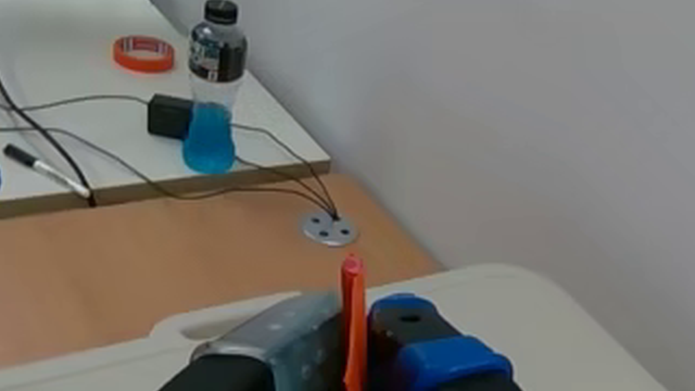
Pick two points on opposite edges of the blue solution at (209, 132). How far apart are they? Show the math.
Actual size ≈ 8.7 cm
Edge pixels: (209, 105), (209, 172)
Apparent size = 172 - 105 = 67 px
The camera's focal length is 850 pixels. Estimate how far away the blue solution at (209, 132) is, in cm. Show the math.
Distance = focal length * actual size / apparent size = 850 * 8.7 / 67 = 110.4 cm
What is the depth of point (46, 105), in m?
1.114
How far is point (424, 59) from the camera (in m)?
1.025
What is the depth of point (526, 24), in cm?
87.8
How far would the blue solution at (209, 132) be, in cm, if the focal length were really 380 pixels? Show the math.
Distance = focal length * actual size / apparent size = 380 * 8.7 / 67 = 49.3 cm
